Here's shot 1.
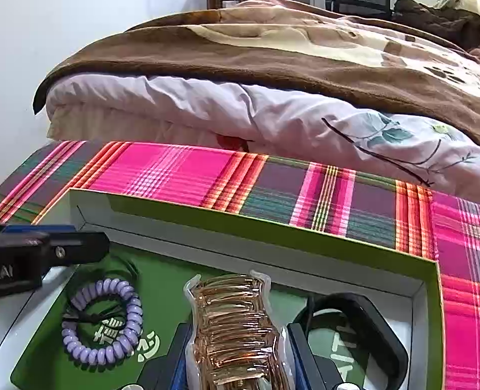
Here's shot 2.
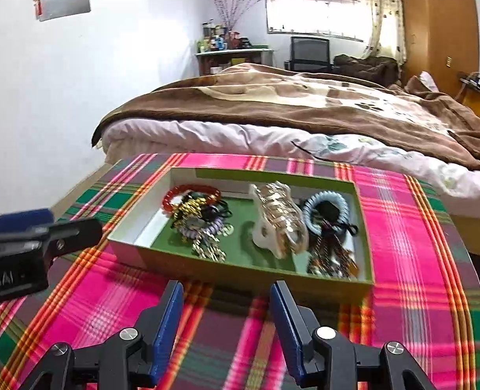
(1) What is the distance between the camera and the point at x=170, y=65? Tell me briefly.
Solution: Around 195.8 centimeters.
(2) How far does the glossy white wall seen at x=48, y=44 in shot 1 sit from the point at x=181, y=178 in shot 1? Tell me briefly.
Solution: approx 140.3 centimeters
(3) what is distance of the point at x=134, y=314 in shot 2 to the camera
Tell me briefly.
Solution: About 17.8 centimeters from the camera.
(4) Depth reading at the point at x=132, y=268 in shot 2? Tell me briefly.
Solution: Around 22.2 centimeters.
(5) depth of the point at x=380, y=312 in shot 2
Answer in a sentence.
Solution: I'd say 16.7 centimeters.
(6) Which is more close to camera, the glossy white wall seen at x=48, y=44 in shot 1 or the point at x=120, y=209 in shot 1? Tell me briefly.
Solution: Closer: the point at x=120, y=209 in shot 1
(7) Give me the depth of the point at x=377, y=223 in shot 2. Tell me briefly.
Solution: 26.0 centimeters or so.
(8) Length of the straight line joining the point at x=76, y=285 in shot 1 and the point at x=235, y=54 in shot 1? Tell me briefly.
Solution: ~63.9 centimeters
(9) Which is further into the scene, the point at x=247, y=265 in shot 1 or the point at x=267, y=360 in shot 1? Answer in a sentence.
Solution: The point at x=247, y=265 in shot 1 is the farther one.
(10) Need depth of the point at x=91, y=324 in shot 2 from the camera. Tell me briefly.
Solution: 16.4 centimeters from the camera.
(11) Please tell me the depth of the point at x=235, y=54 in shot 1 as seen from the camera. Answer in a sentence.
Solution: The point at x=235, y=54 in shot 1 sits about 67.4 centimeters away.
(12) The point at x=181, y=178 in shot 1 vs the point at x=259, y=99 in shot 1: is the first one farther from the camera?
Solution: No.
